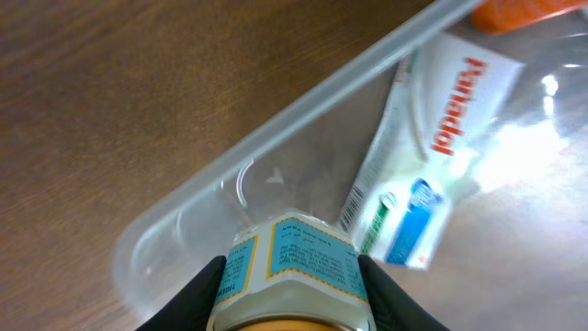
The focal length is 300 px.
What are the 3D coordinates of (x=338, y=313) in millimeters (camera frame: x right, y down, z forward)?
(10, 35, 70)

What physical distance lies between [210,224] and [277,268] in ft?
0.454

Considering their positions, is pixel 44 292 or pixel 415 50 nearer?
pixel 415 50

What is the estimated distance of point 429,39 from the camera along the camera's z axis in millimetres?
146

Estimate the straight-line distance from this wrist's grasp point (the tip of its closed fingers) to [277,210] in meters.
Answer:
0.104

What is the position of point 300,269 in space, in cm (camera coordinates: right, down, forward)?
(0.1, 2.5, 7.3)

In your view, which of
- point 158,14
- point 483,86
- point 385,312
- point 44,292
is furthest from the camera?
point 44,292

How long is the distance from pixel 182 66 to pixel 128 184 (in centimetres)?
8.4

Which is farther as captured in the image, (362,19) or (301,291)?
(362,19)

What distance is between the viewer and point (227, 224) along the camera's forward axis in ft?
0.658

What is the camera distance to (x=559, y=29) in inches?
6.87

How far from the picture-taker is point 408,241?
0.523 feet

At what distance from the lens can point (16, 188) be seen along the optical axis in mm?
192

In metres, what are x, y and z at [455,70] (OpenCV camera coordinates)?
(0.080, -0.048, 0.147)

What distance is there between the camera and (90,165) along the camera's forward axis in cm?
19.0

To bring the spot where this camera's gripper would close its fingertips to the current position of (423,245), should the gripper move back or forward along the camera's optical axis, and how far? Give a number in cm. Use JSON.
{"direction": "forward", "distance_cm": 6.5}

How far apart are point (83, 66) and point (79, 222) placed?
0.101m

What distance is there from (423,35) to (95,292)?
27.7 centimetres

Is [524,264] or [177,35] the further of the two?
[524,264]

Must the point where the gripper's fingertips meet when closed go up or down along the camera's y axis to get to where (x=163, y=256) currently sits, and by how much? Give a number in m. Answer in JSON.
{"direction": "down", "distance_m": 0.028}

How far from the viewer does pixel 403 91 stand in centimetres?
15.5

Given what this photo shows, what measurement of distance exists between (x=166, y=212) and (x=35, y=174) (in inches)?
3.41

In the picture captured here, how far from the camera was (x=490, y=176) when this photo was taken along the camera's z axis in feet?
0.642

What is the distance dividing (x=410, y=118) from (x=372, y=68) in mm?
43

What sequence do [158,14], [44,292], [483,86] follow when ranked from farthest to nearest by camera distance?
[44,292]
[158,14]
[483,86]

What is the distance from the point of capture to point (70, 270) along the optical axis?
0.679 ft

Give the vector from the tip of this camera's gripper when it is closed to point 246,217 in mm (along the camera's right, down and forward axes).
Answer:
(-32, 0, 104)
